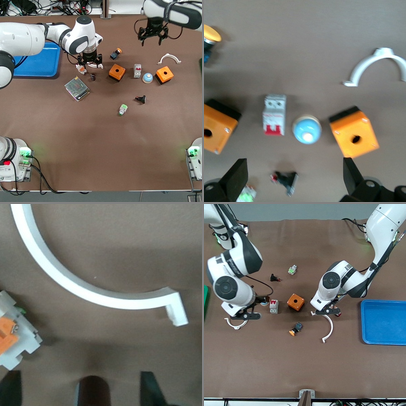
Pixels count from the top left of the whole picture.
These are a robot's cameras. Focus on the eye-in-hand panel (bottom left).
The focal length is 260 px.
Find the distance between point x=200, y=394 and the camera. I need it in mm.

232 mm from the camera.

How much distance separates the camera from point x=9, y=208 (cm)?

It's roughly 19 cm from the lens.

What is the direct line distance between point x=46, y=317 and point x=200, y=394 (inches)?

The distance is about 6 in.

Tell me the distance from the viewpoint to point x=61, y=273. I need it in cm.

About 18 cm.

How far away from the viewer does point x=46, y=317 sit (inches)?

Roughly 8 in.

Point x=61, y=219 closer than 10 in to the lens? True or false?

true

